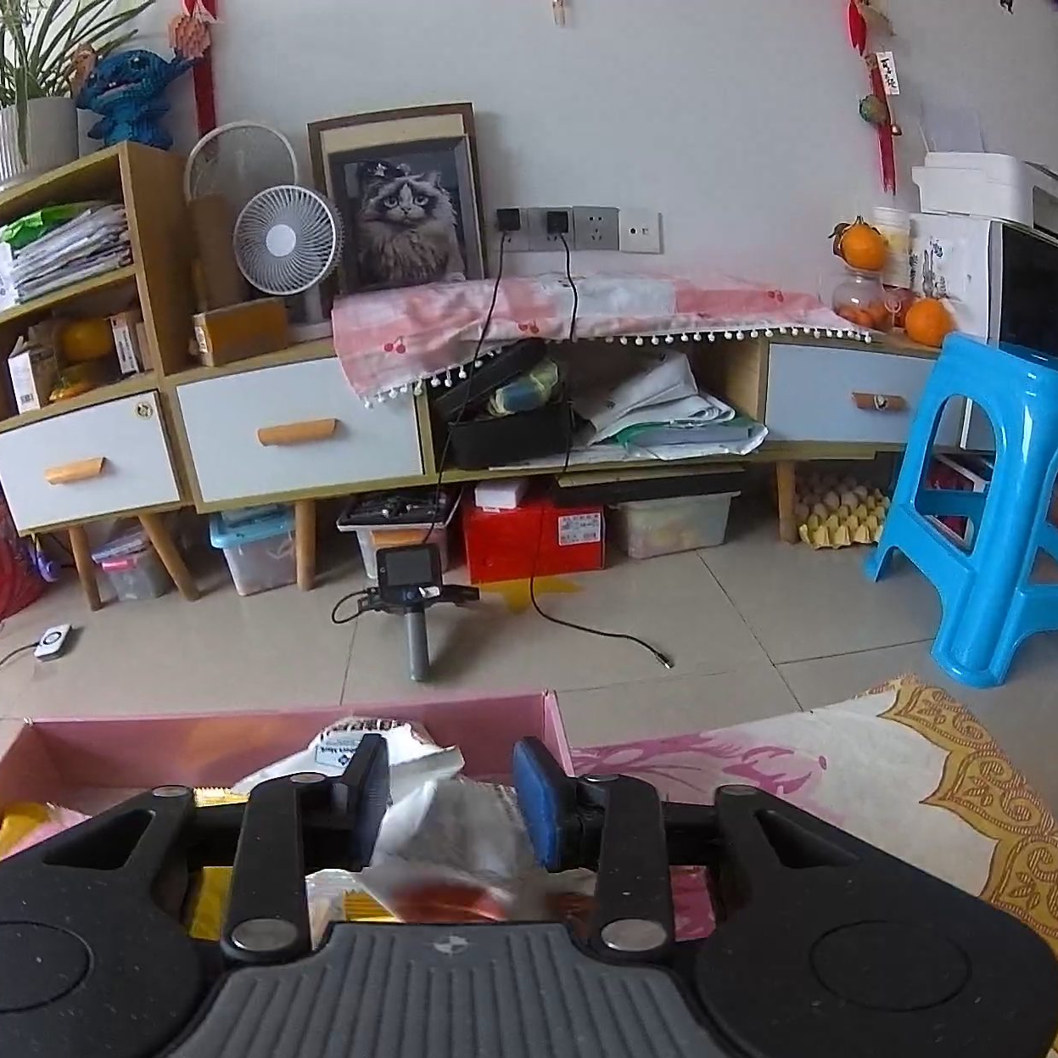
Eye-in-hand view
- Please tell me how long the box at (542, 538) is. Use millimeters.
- 228mm
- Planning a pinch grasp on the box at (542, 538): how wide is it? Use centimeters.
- 13.0cm
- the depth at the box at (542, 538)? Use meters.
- 1.006m
